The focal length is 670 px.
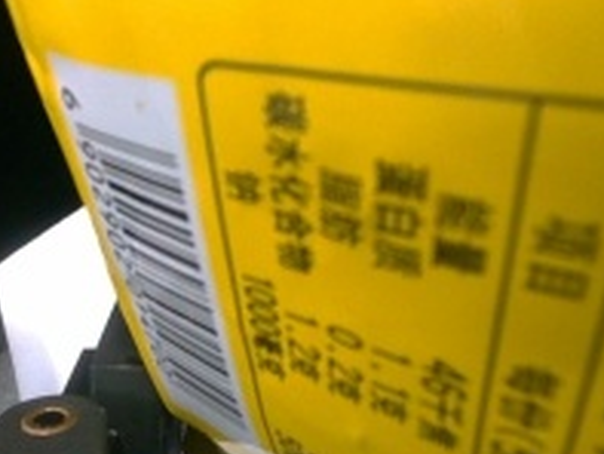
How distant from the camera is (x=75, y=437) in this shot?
0.070m

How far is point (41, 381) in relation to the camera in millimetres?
287

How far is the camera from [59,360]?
0.292m

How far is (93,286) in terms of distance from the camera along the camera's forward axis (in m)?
0.321

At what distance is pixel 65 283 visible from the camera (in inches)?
13.03

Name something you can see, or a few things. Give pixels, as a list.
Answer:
- barcode (154, 243)
